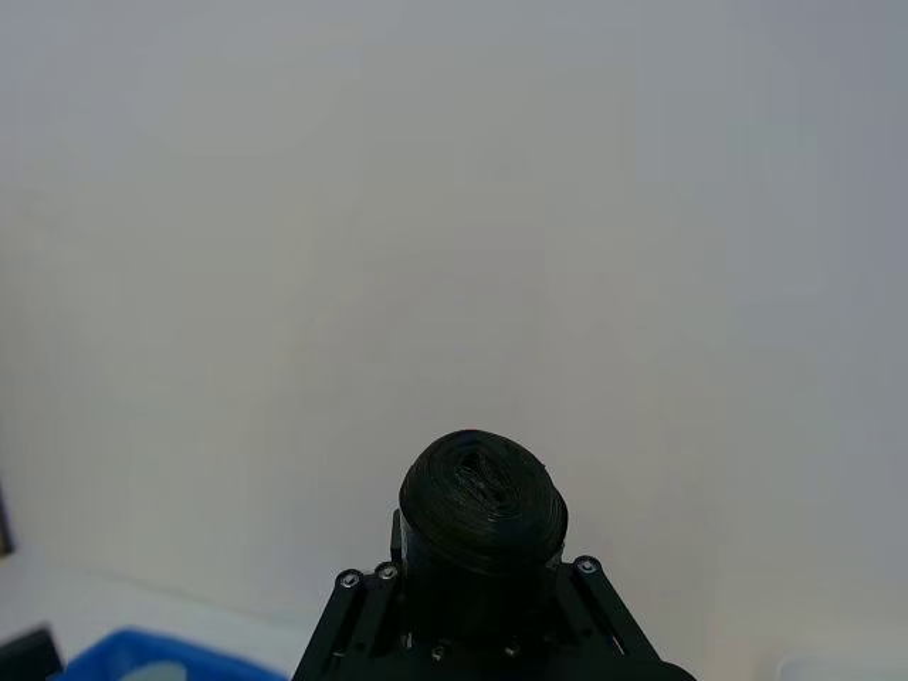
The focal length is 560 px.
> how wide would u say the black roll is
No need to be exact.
Approx. 0.03 m.
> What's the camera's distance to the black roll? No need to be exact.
Approx. 0.11 m.
